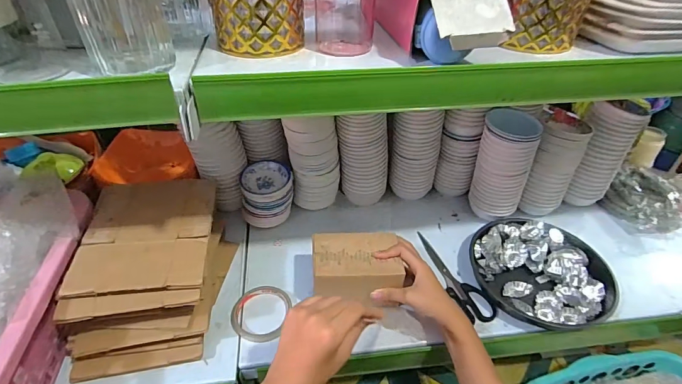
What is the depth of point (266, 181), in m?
0.652
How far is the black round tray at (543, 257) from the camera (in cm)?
60.9
